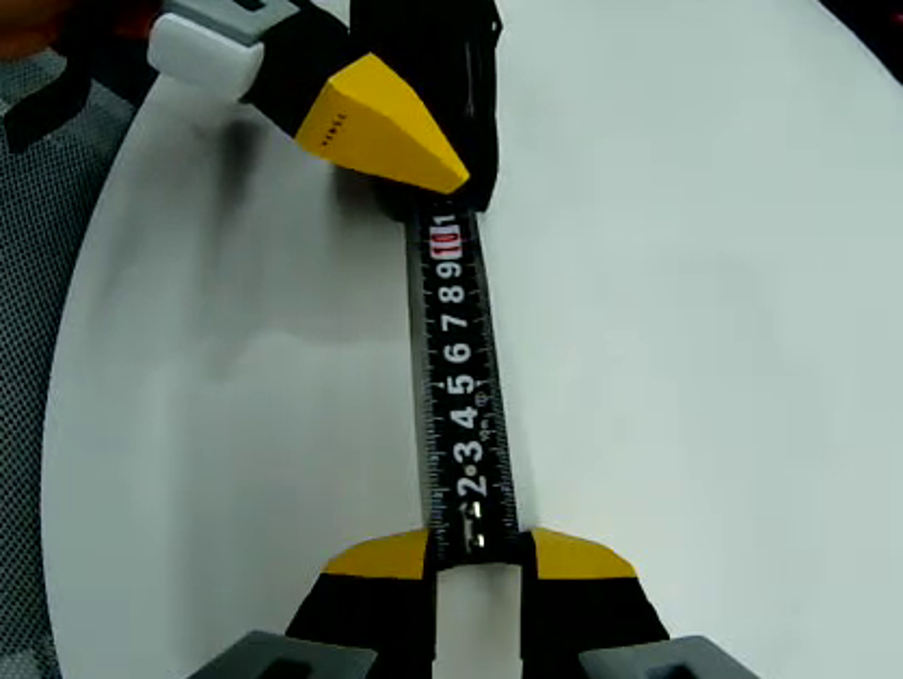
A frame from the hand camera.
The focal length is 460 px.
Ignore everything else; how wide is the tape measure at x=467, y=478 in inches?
0.8 inches.
